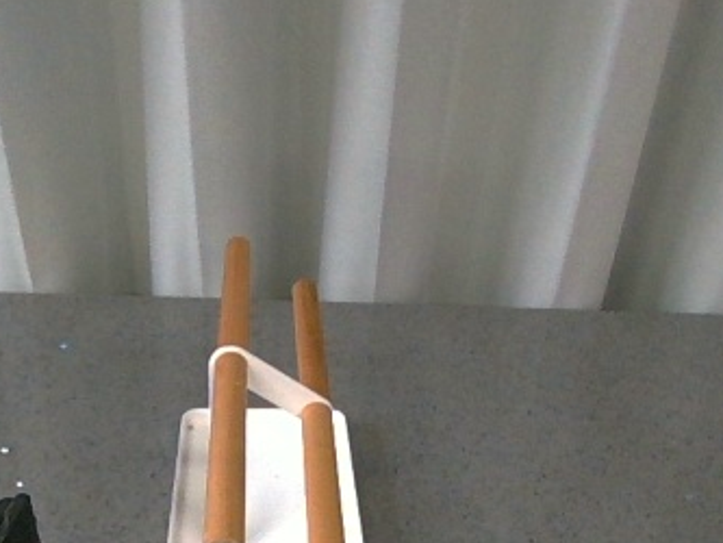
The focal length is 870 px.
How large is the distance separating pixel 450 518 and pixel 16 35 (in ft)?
1.453

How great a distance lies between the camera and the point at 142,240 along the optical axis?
2.418 feet

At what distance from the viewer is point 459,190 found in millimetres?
721

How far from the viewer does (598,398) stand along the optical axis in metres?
0.640

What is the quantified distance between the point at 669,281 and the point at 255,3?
17.32 inches

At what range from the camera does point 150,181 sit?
693mm

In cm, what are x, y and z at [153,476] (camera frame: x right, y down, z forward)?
(-12.8, 12.6, 51.8)

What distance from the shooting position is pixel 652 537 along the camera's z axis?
509mm

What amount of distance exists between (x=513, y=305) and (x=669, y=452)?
0.224 metres

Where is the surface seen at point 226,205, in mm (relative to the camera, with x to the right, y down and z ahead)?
(-108, -52, 695)

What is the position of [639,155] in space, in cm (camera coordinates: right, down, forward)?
(22.4, -9.3, 73.1)

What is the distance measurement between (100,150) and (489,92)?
310 mm

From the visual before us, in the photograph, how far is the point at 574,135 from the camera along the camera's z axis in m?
0.686

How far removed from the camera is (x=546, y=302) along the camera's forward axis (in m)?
0.758

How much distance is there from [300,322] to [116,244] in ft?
1.058

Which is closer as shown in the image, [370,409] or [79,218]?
[370,409]

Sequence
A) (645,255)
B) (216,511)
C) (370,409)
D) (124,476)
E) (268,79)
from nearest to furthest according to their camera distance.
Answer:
(216,511) < (124,476) < (370,409) < (268,79) < (645,255)

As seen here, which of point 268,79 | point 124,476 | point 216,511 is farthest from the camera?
point 268,79

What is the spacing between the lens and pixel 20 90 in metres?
0.629

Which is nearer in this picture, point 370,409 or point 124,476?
point 124,476

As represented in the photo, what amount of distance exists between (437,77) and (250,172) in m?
0.161

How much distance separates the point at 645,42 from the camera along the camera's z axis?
65.2 cm
